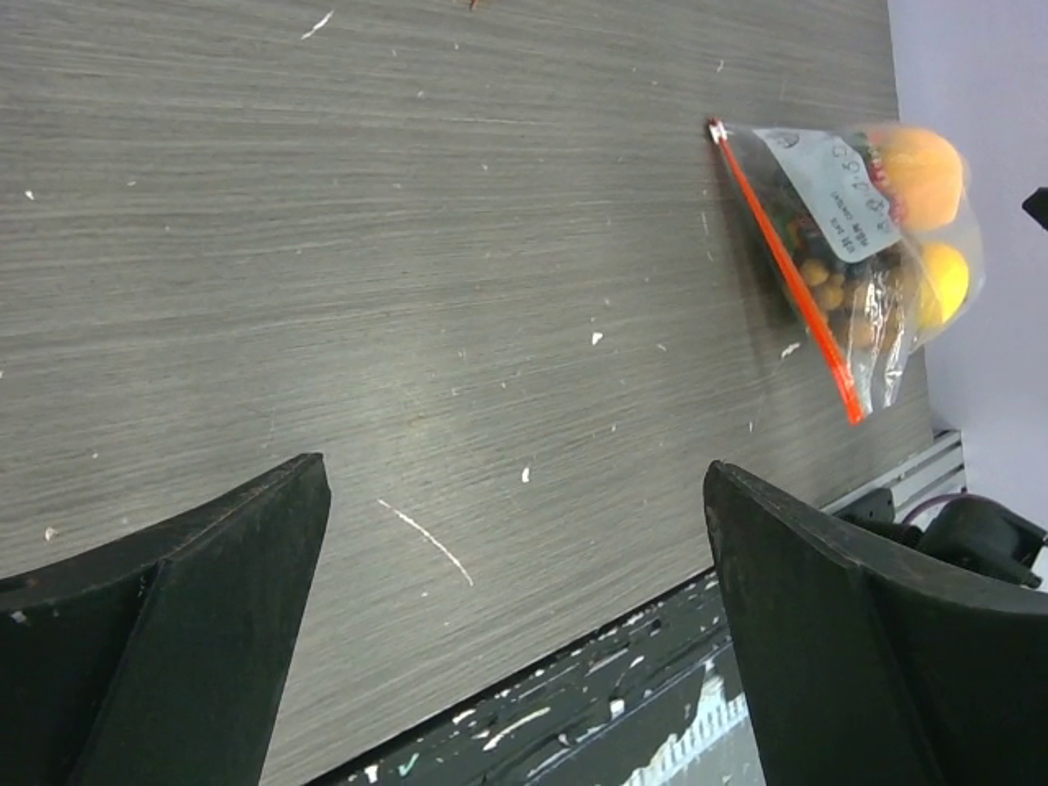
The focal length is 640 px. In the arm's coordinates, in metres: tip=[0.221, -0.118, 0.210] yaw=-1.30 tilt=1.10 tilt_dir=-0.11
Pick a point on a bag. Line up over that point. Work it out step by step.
Bag: at (860, 208)
Where the gripper would land: (274, 458)
Gap right in the image ~ 0.382 m
Gap up in the image ~ 0.187 m
Image right, in the arm's axes = (cos(yaw), sin(yaw)) = (cos(-1.30), sin(-1.30)) = (0.267, -0.964)
Image up, in the arm's axes = (-sin(yaw), cos(yaw)) = (0.964, 0.267)
Move = gap right * image right + gap up * image up = 0.382 * (0.267, -0.964) + 0.187 * (0.964, 0.267) = (0.282, -0.318) m
Goal = tip + move = (0.221, -0.118) + (0.282, -0.318) = (0.503, -0.436) m
Length of the move = sqrt(0.282**2 + (-0.318)**2) = 0.425 m
Lined up already (within 0.02 m)? 0.425 >= 0.02, so no
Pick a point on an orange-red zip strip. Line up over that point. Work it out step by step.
Orange-red zip strip: at (842, 375)
Where the gripper would land: (274, 458)
Gap right in the image ~ 0.391 m
Gap up in the image ~ 0.065 m
Image right, in the arm's axes = (cos(yaw), sin(yaw)) = (cos(-1.30), sin(-1.30)) = (0.267, -0.964)
Image up, in the arm's axes = (-sin(yaw), cos(yaw)) = (0.964, 0.267)
Move = gap right * image right + gap up * image up = 0.391 * (0.267, -0.964) + 0.065 * (0.964, 0.267) = (0.167, -0.360) m
Goal = tip + move = (0.221, -0.118) + (0.167, -0.360) = (0.388, -0.478) m
Length of the move = sqrt(0.167**2 + (-0.360)**2) = 0.397 m
Lined up already (within 0.02 m)? 0.397 >= 0.02, so no
